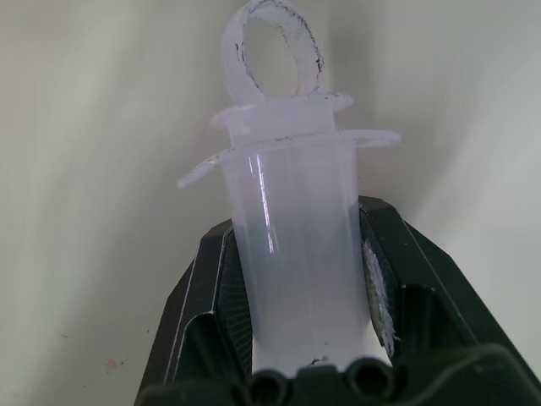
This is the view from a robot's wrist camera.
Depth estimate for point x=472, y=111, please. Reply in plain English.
The camera depth at point x=472, y=111 is 9.2 cm.
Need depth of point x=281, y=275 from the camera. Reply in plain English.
From where the picture was taken, point x=281, y=275 is about 7.7 cm away.
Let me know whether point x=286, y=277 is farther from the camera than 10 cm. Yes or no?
no
